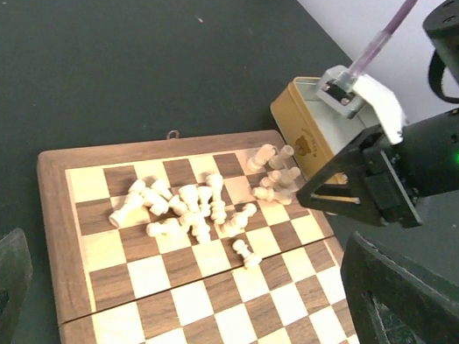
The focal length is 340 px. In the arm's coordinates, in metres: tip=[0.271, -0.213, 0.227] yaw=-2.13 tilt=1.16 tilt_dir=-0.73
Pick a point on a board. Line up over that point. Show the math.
Board: pixel (110, 271)
Going straight down, the gripper lands: below the image
Gap right in the image ≈ 0.012 m
Gap up in the image ≈ 0.053 m
Image right, in the arm's axes = (cos(yaw), sin(yaw)) = (cos(-2.13), sin(-2.13)) = (-0.531, -0.848)
Image up, in the arm's axes = (-sin(yaw), cos(yaw)) = (0.848, -0.531)
Move = gap right × image right + gap up × image up = 0.012 × (-0.531, -0.848) + 0.053 × (0.848, -0.531) = (0.039, -0.038) m
New position = tip + move = (0.271, -0.213) + (0.039, -0.038) = (0.310, -0.251) m
Length of the move = √(0.039² + (-0.038)²) = 0.054 m
Lined up before the move (within 0.02 m)? 0.054 ≥ 0.02, so no
